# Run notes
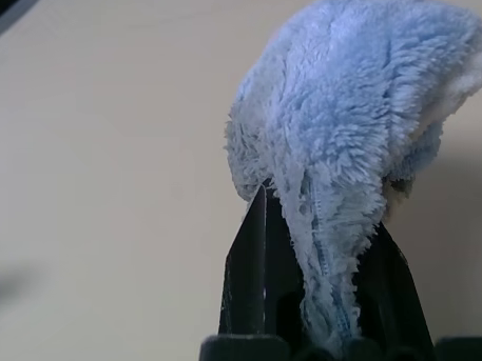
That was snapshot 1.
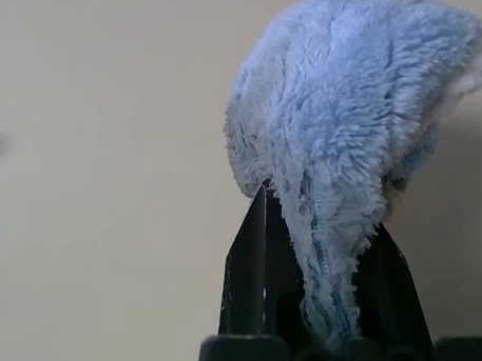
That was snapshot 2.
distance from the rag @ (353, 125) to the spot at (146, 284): 0.22 meters.
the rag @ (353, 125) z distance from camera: 0.08 meters.
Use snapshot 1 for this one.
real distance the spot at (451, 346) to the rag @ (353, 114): 0.04 meters.
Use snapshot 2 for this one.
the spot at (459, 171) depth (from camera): 0.21 meters.
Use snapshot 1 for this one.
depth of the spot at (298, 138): 0.08 meters.
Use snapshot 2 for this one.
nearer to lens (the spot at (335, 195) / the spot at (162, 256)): The spot at (335, 195).
